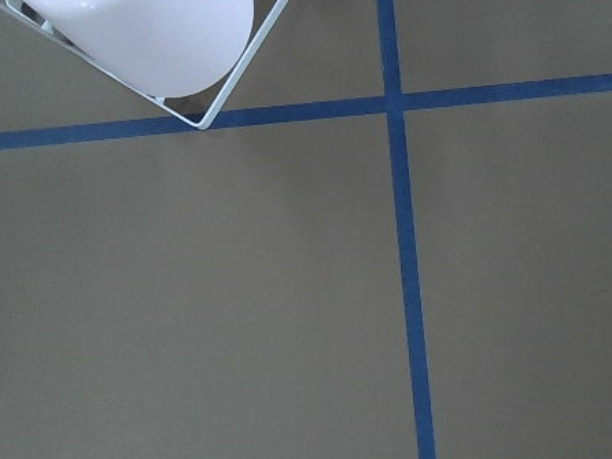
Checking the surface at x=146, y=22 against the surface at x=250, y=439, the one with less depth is the surface at x=146, y=22.
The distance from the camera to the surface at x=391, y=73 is 363 mm.
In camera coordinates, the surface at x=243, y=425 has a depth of 374 mm.
